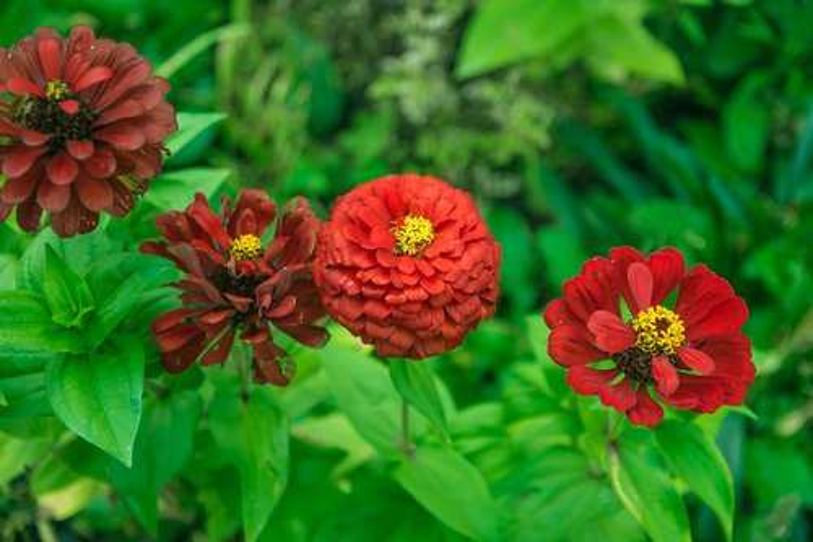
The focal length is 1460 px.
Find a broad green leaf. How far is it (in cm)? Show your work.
Position in the image: (158, 453)
Edges: (132, 511), (184, 391)
Size in pixels = √((184 - 132)² + (511 - 391)²) = 131 px
Real size ≈ 4.8 cm
Distance from the camera = focal length × real size / size in pixels = 1460 × 4.8 / 131 = 53.5 cm
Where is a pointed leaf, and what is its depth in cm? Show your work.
Position in the image: (101, 394)
Edges: (93, 352), (113, 456)
Size in pixels = √((113 - 93)² + (456 - 352)²) = 106 px
Real size ≈ 3.5 cm
Distance from the camera = focal length × real size / size in pixels = 1460 × 3.5 / 106 = 48.2 cm
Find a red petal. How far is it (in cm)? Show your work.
Position in the image: (719, 319)
Edges: (686, 337), (747, 306)
Size in pixels = √((747 - 686)² + (337 - 306)²) = 68 px
Real size ≈ 2.2 cm
Distance from the camera = focal length × real size / size in pixels = 1460 × 2.2 / 68 = 47.2 cm
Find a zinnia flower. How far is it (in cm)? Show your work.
Position in the image: (651, 336)
Edges: (548, 306), (753, 365)
Size in pixels = √((753 - 548)² + (365 - 306)²) = 213 px
Real size ≈ 7.0 cm
Distance from the camera = focal length × real size / size in pixels = 1460 × 7.0 / 213 = 48.0 cm
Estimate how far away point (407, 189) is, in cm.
49.6
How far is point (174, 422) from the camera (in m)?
0.54
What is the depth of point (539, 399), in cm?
58.0
